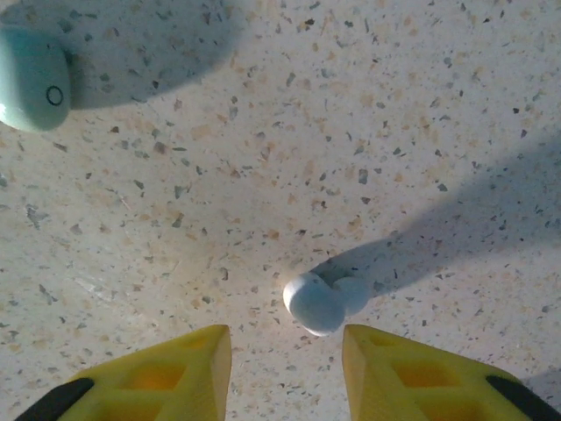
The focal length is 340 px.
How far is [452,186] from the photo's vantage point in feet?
0.365

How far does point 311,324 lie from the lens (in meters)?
0.104

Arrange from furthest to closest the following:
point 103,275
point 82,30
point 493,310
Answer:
point 493,310
point 103,275
point 82,30

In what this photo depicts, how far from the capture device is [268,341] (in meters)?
0.118

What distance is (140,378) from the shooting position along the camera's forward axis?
70 mm

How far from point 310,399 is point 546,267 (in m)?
0.104

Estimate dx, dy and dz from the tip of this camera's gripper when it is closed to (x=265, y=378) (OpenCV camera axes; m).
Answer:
(-0.007, 0.025, 0.030)

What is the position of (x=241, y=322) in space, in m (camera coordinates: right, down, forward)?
(-0.013, 0.036, 0.113)

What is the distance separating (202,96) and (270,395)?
0.346ft

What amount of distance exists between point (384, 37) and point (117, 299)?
10.7cm

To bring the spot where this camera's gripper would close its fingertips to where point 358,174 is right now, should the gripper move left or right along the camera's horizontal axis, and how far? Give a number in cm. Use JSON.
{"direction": "right", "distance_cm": 2.2}

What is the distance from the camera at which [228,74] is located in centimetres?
8.8

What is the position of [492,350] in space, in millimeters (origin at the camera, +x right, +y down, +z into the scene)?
(87, 56, 140)

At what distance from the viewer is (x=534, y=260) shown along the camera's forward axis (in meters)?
0.128

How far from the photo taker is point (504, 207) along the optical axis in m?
0.118

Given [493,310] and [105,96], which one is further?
[493,310]

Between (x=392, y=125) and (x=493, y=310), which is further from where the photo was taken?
(x=493, y=310)

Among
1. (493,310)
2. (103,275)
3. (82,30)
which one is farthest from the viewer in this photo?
(493,310)

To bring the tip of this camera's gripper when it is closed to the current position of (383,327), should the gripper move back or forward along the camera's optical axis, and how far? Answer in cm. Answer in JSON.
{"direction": "forward", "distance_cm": 3.3}

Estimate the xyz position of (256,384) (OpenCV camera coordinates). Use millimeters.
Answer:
(-9, 62, 123)

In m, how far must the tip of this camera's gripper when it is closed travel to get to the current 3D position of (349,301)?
0.027

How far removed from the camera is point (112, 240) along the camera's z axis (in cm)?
9.7

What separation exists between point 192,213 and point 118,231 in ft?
0.069

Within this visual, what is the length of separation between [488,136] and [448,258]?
4.3 centimetres

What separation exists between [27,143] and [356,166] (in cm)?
8.8

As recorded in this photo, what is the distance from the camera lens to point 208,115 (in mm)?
91

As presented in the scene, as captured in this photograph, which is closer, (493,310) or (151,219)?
(151,219)
